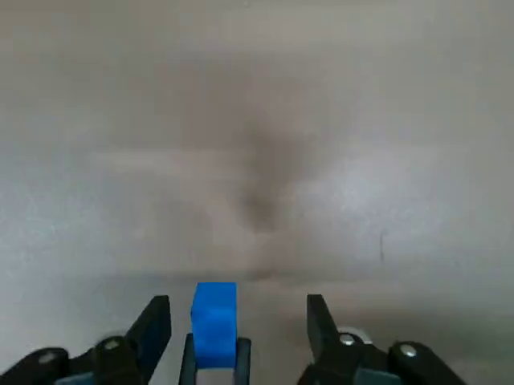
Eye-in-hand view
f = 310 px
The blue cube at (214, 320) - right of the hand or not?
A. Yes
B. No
B
